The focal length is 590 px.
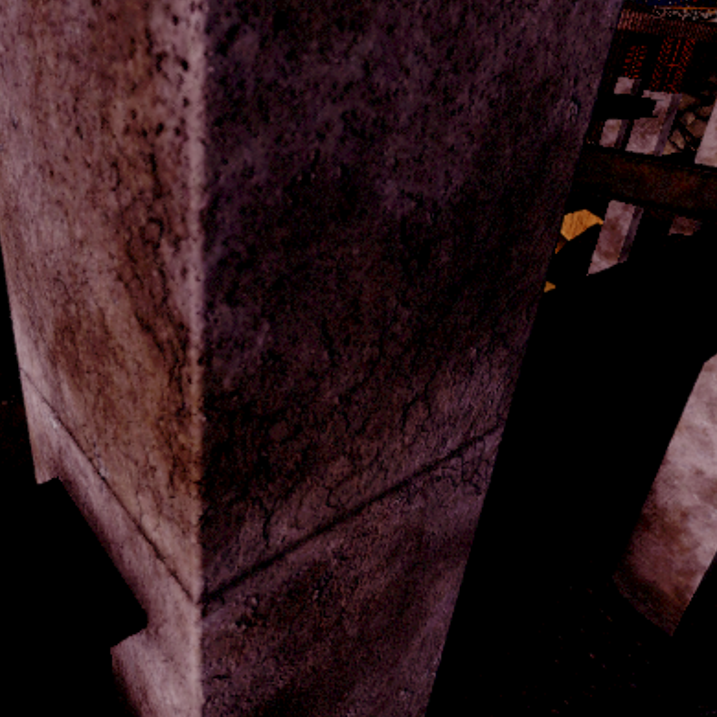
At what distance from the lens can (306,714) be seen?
3.15 ft

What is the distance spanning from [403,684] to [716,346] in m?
2.16

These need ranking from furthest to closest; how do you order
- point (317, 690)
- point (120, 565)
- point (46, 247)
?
point (317, 690), point (120, 565), point (46, 247)

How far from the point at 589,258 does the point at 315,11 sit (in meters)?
19.8

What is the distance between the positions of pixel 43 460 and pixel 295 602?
0.55 metres

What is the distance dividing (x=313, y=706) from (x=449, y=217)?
79 cm

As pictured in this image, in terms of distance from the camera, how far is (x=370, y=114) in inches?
20.2

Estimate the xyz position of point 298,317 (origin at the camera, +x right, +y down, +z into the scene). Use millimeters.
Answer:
(-59, -41, 559)

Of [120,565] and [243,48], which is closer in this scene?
[243,48]

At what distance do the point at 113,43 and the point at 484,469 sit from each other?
86 centimetres

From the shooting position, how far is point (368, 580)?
0.91m

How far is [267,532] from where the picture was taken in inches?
26.6

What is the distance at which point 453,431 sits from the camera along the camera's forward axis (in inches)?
35.6

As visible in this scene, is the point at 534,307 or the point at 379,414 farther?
the point at 534,307

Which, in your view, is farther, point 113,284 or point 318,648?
point 318,648

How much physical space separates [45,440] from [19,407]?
7.90 m

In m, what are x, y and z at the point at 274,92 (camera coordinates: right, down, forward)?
(-0.06, -0.20, 0.43)

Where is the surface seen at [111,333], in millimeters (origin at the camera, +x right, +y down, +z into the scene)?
(-273, -28, 619)

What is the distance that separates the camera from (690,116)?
3406cm

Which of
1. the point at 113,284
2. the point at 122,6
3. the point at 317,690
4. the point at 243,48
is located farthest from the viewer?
the point at 317,690

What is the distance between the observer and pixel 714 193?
193 inches

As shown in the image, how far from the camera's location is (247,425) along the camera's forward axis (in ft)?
1.88

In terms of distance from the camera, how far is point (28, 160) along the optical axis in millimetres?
678
